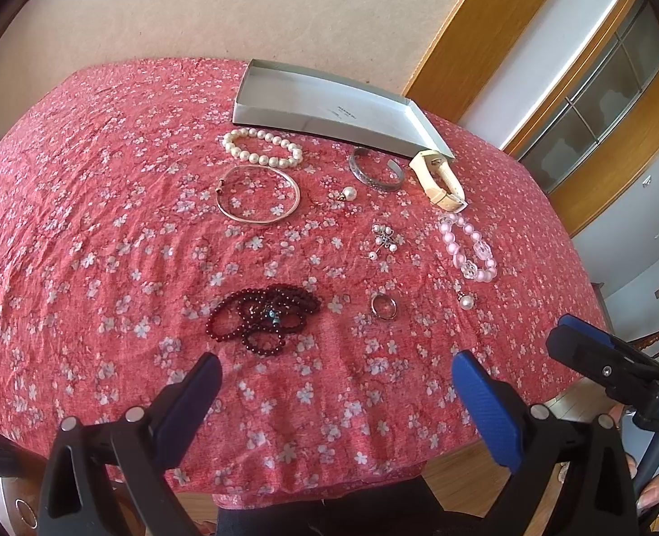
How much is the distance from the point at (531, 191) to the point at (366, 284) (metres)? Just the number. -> 0.590
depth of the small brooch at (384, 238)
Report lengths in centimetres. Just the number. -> 24.0
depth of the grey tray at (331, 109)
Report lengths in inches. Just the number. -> 14.0
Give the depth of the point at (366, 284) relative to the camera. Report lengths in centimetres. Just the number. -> 21.2
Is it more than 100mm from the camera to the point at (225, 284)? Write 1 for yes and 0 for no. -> 1
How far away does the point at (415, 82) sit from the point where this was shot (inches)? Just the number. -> 18.3
